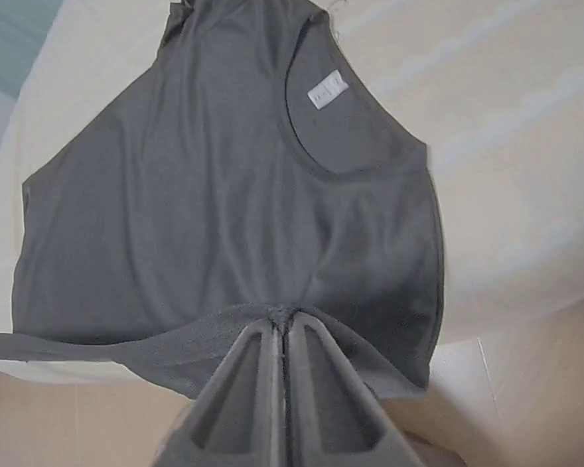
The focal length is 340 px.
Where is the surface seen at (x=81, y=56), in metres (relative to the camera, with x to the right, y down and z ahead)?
(-0.479, -0.377, 0.623)

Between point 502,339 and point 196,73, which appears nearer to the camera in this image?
point 196,73

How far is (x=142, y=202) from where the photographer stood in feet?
1.163

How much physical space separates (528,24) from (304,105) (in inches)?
7.36

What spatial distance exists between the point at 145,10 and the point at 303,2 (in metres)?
0.392

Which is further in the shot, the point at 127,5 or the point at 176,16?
the point at 127,5

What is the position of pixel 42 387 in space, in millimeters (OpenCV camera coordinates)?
(-966, 674, 1179)

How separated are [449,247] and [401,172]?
0.185 feet

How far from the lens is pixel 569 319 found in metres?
0.473

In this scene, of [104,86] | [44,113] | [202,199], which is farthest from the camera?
[44,113]

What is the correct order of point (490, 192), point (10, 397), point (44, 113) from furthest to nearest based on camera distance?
1. point (10, 397)
2. point (44, 113)
3. point (490, 192)

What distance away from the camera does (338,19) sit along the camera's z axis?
27.8cm

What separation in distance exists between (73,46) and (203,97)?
67.7cm

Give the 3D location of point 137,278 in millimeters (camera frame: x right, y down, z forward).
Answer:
(-152, 50, 332)

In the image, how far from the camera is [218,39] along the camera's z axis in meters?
0.354

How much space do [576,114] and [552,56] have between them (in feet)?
0.153

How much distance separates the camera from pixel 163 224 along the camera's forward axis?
0.329 m

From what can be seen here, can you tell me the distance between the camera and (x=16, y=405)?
50.33 inches

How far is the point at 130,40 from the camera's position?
1.638 ft

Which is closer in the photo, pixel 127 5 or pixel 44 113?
pixel 127 5

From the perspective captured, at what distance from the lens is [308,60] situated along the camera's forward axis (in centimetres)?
28.3

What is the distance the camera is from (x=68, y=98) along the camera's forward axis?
0.587 meters

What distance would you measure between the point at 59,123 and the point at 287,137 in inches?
22.20
